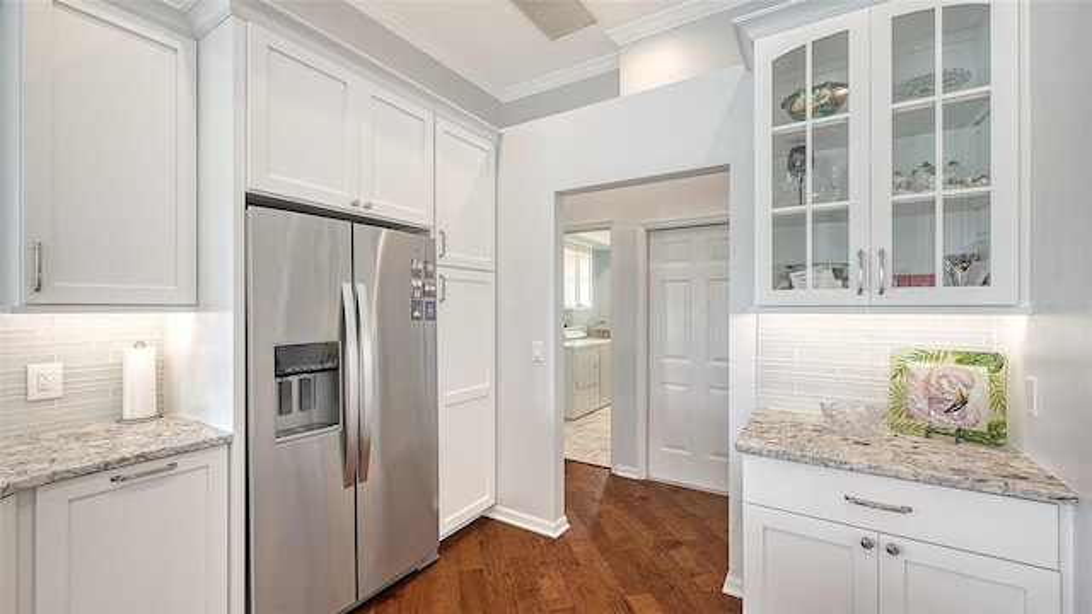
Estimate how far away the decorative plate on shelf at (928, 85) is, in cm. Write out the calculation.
Endpoints: (893, 92), (972, 75)
Actual size ≈ 27.2 cm
Size in pixels = sqrt((972 - 893)^2 + (92 - 75)^2) = 81 px
Focal length ≈ 460 px
Distance from the camera = focal length * actual size / size in pixels = 460 * 27.2 / 81 = 154.5 cm
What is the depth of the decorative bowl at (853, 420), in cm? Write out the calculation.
Endpoints: (822, 417), (885, 422)
Actual size ≈ 23.4 cm
Size in pixels = sqrt((885 - 822)^2 + (422 - 417)^2) = 63 px
Distance from the camera = focal length * actual size / size in pixels = 460 * 23.4 / 63 = 170.9 cm
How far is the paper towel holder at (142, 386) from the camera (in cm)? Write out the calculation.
Endpoints: (136, 342), (140, 420)
Actual size ≈ 30.9 cm
Size in pixels = sqrt((140 - 136)^2 + (420 - 342)^2) = 78 px
Distance from the camera = focal length * actual size / size in pixels = 460 * 30.9 / 78 = 182.2 cm
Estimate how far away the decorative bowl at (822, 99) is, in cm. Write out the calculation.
Endpoints: (780, 108), (848, 93)
Actual size ≈ 26.0 cm
Size in pixels = sqrt((848 - 780)^2 + (108 - 93)^2) = 70 px
Distance from the camera = focal length * actual size / size in pixels = 460 * 26.0 / 70 = 170.9 cm
